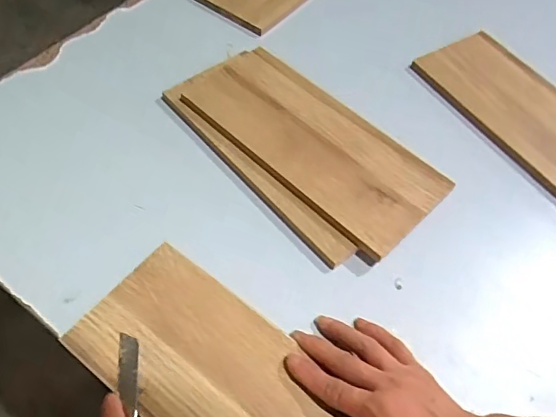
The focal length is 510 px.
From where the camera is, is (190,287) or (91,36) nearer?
(190,287)

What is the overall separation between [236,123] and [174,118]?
85mm

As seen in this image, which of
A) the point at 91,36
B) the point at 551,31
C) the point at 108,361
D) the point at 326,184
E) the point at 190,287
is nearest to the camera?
the point at 108,361

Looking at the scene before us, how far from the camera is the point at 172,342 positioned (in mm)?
442

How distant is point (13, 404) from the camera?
1.246 m

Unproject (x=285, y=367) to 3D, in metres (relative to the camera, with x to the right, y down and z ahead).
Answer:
(0.006, 0.136, 0.437)

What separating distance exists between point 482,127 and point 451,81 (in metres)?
0.079

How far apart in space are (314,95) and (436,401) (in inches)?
14.12

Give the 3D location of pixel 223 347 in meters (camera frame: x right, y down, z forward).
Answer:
(-0.047, 0.121, 0.442)

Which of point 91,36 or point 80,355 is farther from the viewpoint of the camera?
point 91,36

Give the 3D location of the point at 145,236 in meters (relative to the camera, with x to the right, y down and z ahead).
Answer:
(-0.174, 0.036, 0.664)

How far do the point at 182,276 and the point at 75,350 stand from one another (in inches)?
4.39

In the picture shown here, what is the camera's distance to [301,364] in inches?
16.96

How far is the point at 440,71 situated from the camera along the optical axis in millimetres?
669

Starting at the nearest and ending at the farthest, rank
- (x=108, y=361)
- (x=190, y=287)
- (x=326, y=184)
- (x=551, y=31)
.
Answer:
(x=108, y=361)
(x=190, y=287)
(x=326, y=184)
(x=551, y=31)

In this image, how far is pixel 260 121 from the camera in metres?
0.580

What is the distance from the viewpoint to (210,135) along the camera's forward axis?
0.582m

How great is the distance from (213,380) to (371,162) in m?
0.282

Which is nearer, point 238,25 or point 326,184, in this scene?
point 326,184

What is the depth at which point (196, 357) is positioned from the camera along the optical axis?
436 mm

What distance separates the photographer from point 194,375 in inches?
16.81

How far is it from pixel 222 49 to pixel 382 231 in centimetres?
36.8

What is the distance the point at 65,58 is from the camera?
0.668 meters
